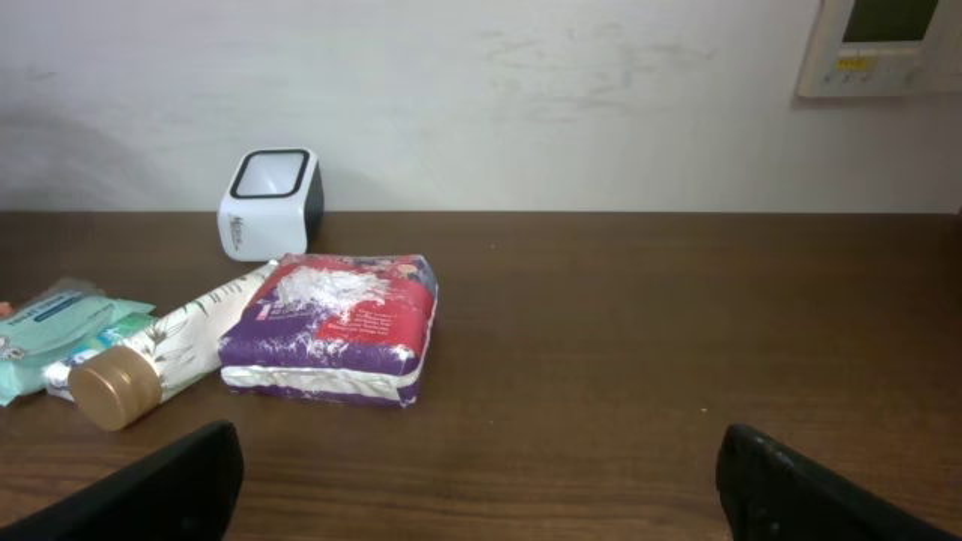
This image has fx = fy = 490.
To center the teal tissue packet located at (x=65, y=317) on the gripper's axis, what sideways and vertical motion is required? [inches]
11.9 left and 4.2 down

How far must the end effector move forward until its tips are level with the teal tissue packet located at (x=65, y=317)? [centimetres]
23.1

